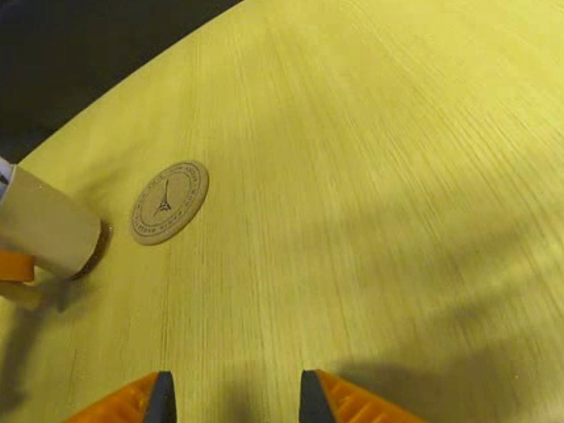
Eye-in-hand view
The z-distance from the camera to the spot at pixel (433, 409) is 15.6 cm.
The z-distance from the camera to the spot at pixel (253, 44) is 45.2 cm.
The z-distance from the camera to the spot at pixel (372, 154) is 26.1 cm.
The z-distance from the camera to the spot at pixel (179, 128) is 42.0 cm.
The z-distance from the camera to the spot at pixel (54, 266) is 33.8 cm.
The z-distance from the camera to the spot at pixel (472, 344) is 16.5 cm.
